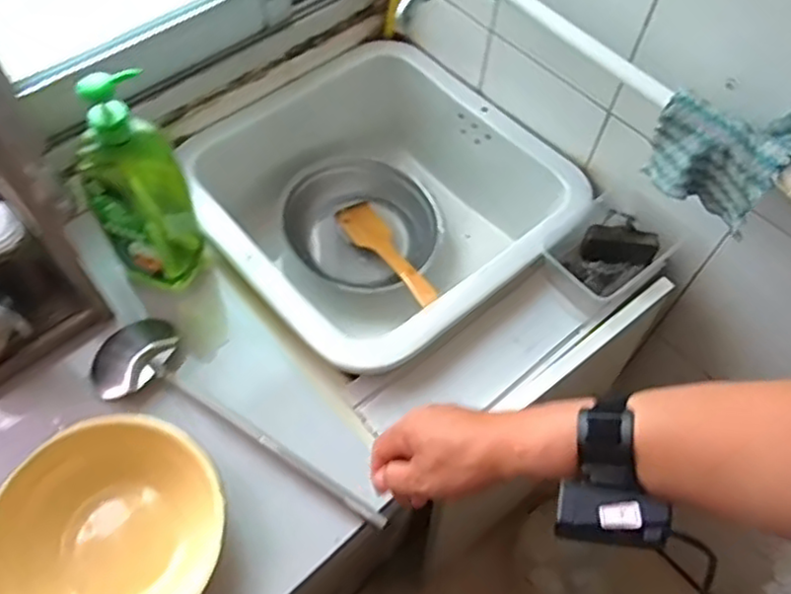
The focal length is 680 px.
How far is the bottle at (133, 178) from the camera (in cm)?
74.7
